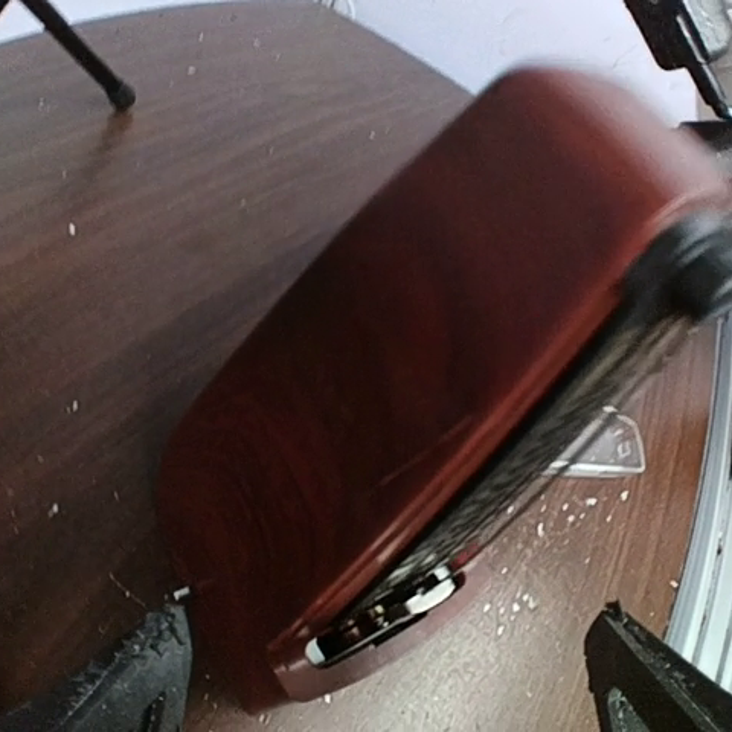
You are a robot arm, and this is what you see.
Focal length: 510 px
Query: At what distance from the camera does the tripod leg at x=119, y=92 appear?
Result: About 29.0 centimeters.
Query: What lateral correction lines the TCP up with the tripod leg at x=119, y=92?
Result: 19.2 centimeters to the left.
